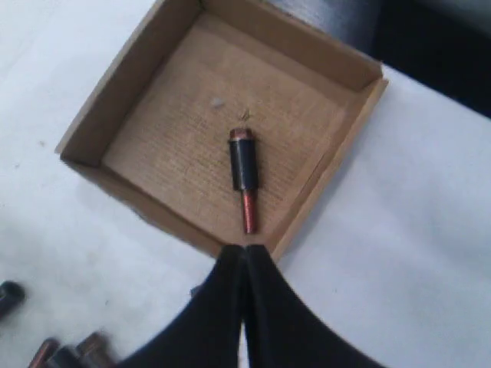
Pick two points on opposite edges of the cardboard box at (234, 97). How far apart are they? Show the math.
Real size ≈ 15.8 cm
Edges: (155, 224), (287, 15)
Size in the image = √((287 − 155)² + (224 − 15)²) = 247 px
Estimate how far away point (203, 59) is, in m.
0.286
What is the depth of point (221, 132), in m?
0.277
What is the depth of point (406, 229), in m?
0.258
